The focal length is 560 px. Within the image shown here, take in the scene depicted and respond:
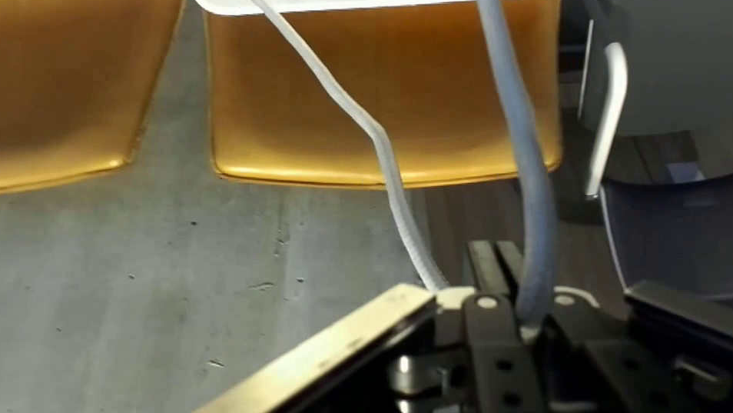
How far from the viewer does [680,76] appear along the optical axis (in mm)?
1064

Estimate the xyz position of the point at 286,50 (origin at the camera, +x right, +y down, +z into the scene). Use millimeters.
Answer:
(-85, -169, 622)

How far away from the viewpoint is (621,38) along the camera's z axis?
1.038 meters

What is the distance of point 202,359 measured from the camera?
1.867ft

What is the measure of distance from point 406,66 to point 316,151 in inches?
5.65

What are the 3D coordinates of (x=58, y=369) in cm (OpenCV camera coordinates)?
(-30.3, 16.1, 56.9)

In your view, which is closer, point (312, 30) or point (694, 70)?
point (312, 30)

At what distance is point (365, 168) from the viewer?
0.577 m

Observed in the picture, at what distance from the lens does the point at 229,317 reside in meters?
0.597

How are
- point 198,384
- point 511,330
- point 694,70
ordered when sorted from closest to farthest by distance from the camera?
point 511,330 < point 198,384 < point 694,70

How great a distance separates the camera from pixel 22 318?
1.990 feet

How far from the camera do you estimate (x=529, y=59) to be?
619mm

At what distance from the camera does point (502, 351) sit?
100 mm

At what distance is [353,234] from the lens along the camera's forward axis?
65.8cm

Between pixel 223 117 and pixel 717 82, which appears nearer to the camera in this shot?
pixel 223 117

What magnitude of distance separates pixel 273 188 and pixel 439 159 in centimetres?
22.9

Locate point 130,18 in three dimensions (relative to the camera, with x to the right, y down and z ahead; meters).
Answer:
(-0.247, -0.197, 0.615)

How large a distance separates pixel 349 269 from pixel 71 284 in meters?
0.302

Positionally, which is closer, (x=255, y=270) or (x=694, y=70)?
(x=255, y=270)

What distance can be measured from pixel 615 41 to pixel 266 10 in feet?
2.454

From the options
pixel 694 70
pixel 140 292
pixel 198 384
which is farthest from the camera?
pixel 694 70

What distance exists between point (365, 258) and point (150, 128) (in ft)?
1.168

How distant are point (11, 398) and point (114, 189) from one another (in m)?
0.259
